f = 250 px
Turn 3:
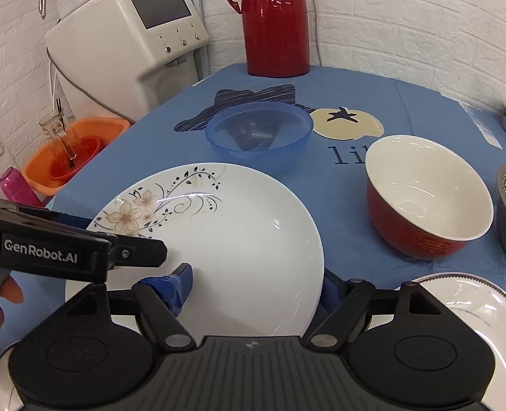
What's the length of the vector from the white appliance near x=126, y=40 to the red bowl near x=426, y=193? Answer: 55.9 cm
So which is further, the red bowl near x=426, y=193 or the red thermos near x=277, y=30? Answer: the red thermos
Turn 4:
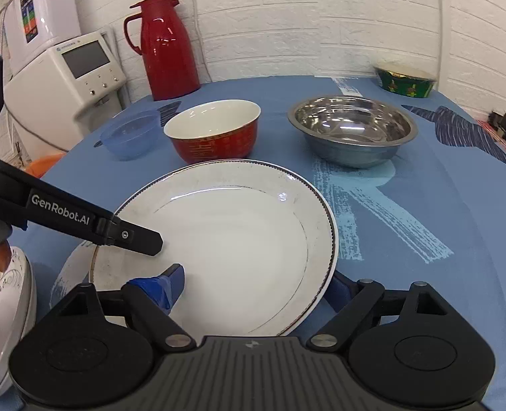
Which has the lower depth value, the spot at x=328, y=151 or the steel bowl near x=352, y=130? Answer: the spot at x=328, y=151
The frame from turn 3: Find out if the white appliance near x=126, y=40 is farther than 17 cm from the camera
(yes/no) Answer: yes
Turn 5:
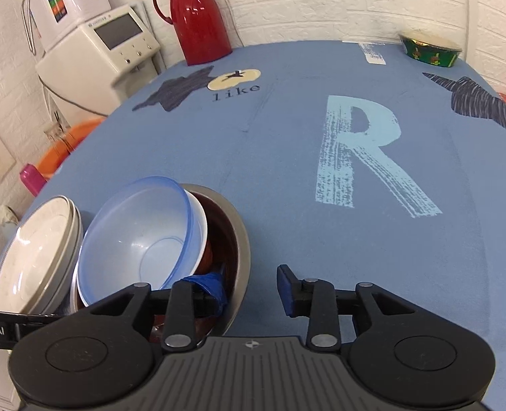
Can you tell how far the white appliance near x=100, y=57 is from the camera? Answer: 51.4 cm
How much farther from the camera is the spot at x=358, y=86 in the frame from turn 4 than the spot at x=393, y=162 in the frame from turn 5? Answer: 27.8 cm
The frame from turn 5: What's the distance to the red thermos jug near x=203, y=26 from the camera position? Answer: 52.9 cm
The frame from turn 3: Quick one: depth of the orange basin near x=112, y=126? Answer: 56.7 cm
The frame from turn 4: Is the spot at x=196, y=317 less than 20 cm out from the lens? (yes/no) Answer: yes
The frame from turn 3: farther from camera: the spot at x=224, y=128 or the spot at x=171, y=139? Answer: the spot at x=171, y=139
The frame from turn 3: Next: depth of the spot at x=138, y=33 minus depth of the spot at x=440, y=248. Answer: 24.6 cm
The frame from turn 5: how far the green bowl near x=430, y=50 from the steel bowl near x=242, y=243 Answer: 55.7 cm
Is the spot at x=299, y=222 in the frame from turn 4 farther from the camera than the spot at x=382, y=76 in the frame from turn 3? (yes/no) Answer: no
